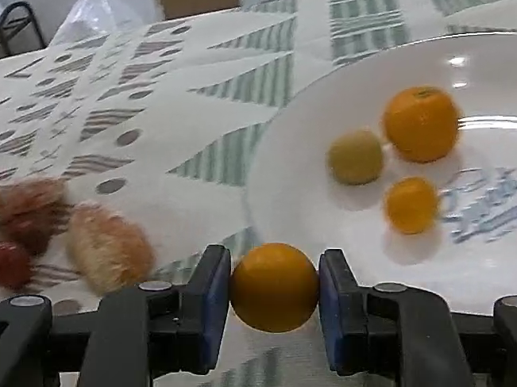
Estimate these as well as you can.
In a mirrored, selfie-style preview of this shot, which way from the brownish-green fruit at [356, 156] is the small orange at [272, 284]: left or right?
A) right
B) left
-> A
From the camera's view, the space between the small orange at [272, 284] and the hairy red fruit at [35, 214] lies on which side of the small orange at [272, 284], left or right?
A) right
B) left
-> B
Suppose the picture is reflected across a vertical line. Would the brownish-green fruit at [356, 156] then sit to the left or right of the hairy red fruit at [35, 214]?
A) left
B) right
-> A
Would the small orange at [272, 284] need a longer hook than the hairy red fruit at [35, 214] to pull it in to the camera?
A) no
B) yes
-> A
